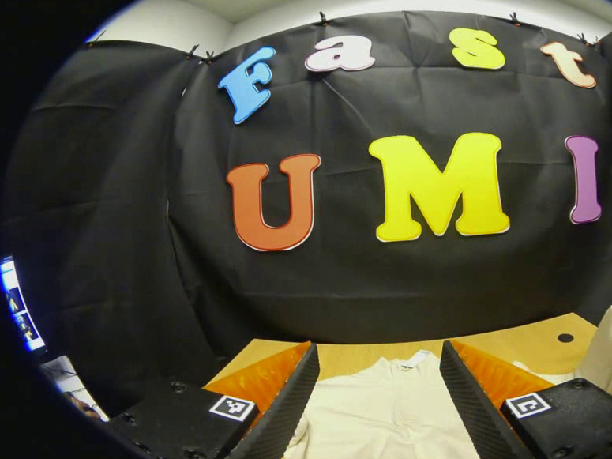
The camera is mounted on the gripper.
Point column 279, row 79 sits 68.8 cm from the camera.
From the lens, point column 368, row 315 is about 62.1 cm away.
In the depth comparison of point column 401, row 298 and point column 270, row 317, the closer one is point column 401, row 298.
